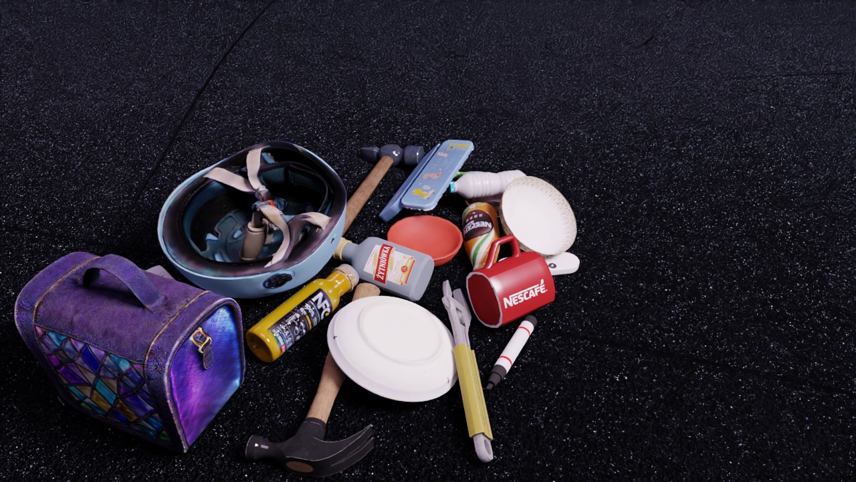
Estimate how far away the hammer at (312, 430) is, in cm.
79.6
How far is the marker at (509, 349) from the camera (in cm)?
83.1
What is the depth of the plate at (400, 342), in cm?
79.9
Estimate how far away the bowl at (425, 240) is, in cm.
100.1
